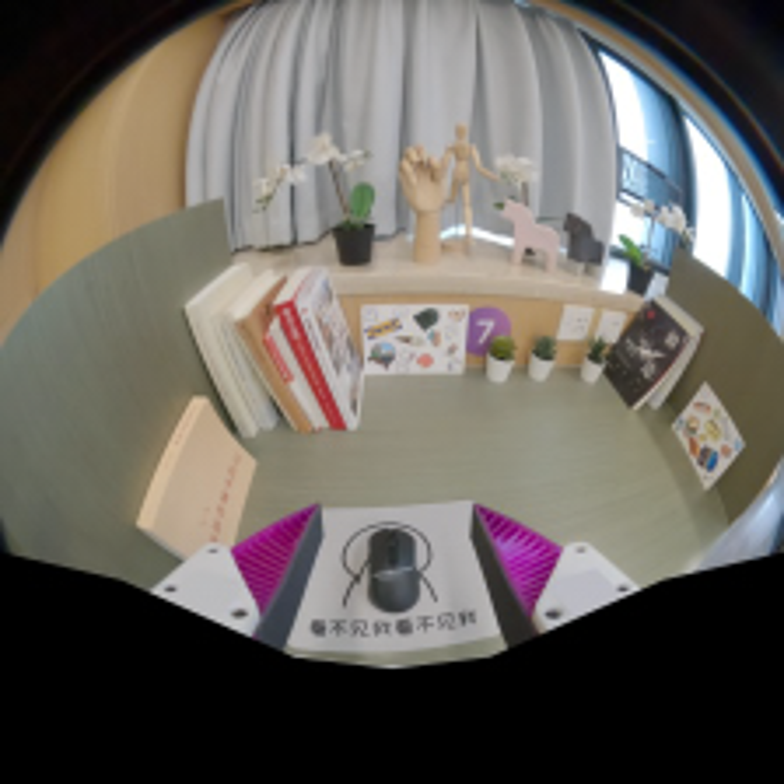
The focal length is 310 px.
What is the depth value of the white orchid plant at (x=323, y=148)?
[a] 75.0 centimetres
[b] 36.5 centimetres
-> [b] 36.5 centimetres
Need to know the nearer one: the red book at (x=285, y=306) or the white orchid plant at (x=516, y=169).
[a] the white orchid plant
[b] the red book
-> [b] the red book
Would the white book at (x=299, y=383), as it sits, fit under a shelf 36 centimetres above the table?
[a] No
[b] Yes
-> [b] Yes
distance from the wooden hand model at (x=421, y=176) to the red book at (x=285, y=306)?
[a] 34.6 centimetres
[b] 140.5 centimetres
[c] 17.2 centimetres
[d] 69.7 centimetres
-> [a] 34.6 centimetres
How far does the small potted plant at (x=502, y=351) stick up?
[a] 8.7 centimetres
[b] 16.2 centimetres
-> [a] 8.7 centimetres
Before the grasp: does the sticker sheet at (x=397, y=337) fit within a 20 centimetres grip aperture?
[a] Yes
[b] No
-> [a] Yes
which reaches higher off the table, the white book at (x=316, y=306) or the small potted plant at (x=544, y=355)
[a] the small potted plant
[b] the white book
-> [b] the white book
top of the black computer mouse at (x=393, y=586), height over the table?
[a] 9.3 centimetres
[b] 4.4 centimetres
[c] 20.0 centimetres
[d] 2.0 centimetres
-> [b] 4.4 centimetres
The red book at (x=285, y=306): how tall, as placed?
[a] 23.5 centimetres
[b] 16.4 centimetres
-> [a] 23.5 centimetres
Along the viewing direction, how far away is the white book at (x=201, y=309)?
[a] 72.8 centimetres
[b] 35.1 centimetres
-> [b] 35.1 centimetres
